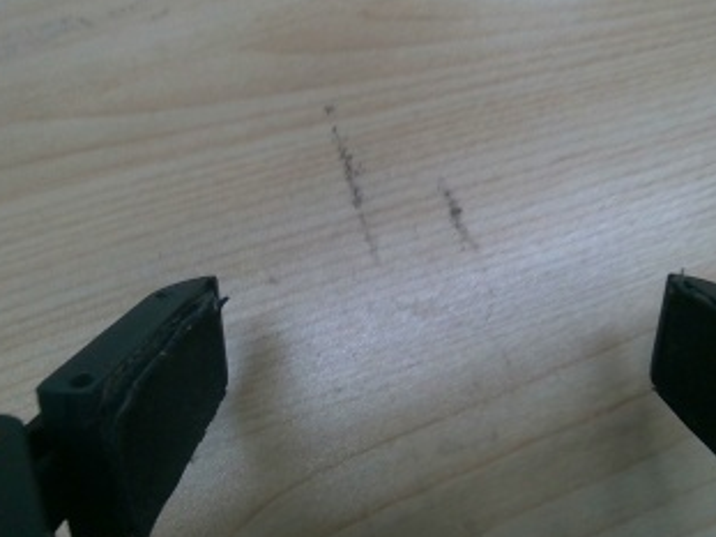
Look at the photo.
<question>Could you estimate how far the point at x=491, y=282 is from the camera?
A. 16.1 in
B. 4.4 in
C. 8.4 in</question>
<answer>B. 4.4 in</answer>
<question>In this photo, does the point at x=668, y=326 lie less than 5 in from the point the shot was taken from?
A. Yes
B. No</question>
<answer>A. Yes</answer>
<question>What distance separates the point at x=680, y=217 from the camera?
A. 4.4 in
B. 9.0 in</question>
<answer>A. 4.4 in</answer>
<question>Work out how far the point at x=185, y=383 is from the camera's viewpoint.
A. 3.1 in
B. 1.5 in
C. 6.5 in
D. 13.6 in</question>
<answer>A. 3.1 in</answer>
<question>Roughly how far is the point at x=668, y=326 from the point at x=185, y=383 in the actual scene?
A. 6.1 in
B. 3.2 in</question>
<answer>B. 3.2 in</answer>
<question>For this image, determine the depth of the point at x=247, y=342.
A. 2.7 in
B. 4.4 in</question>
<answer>B. 4.4 in</answer>
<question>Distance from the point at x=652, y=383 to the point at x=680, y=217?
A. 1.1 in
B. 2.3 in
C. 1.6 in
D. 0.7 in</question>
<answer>C. 1.6 in</answer>
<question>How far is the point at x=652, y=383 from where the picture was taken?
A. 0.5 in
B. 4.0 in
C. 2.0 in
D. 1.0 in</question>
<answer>B. 4.0 in</answer>
